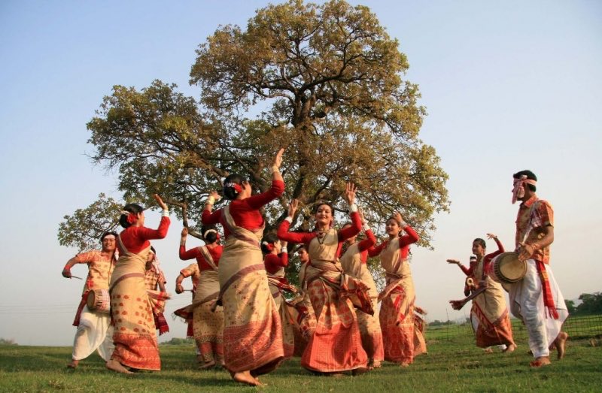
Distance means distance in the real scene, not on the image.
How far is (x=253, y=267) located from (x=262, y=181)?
1252 cm

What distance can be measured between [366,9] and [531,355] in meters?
12.9

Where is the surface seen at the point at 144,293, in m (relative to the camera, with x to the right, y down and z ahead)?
(-2.07, 1.29, 7.75)

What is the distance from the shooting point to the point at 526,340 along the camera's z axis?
12.5 meters

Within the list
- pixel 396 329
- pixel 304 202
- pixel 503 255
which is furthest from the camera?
pixel 304 202

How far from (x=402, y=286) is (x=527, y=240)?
2849mm

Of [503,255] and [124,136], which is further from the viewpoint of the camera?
[124,136]

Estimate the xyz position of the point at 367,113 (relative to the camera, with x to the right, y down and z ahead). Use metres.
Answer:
(2.16, -2.69, 19.00)

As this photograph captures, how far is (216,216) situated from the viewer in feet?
22.5

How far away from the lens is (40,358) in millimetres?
10828

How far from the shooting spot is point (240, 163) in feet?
63.3

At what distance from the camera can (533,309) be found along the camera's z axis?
6906 mm

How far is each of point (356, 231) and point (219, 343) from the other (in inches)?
133

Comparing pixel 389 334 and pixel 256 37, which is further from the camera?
pixel 256 37

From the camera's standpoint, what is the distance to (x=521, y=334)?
1414 cm

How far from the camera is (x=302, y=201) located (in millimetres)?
17688

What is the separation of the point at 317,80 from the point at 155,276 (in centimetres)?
1076

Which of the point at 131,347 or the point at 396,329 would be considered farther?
the point at 396,329

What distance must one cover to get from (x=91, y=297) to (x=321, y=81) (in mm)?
12541

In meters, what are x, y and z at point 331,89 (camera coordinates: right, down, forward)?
(1.02, -3.57, 19.52)

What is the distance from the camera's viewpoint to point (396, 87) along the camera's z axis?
18.8m

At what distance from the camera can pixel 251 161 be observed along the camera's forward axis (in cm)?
1928

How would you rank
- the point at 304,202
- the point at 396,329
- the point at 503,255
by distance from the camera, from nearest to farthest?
the point at 503,255
the point at 396,329
the point at 304,202
